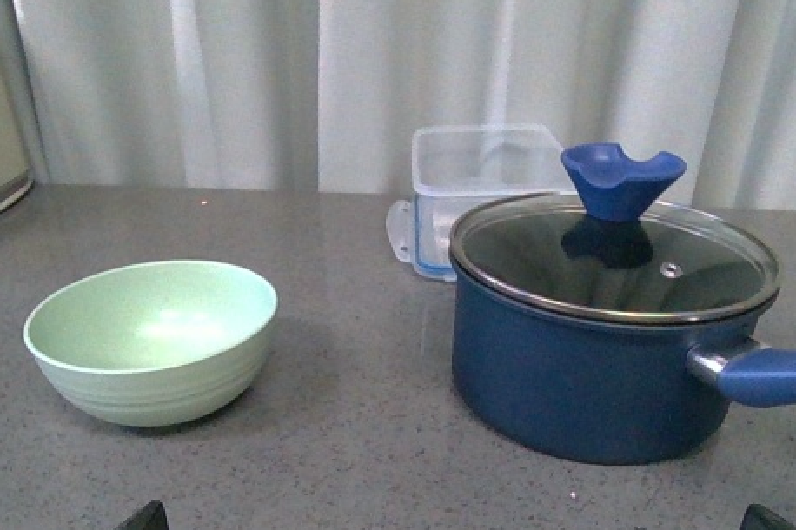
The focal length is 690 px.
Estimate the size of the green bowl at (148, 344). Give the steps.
Actual size: about 12.6 cm
Edges: (26, 344), (270, 344)
Size in pixels = 270 - 26 = 244 px
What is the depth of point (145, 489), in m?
0.34
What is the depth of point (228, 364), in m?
0.36
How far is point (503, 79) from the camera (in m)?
0.68
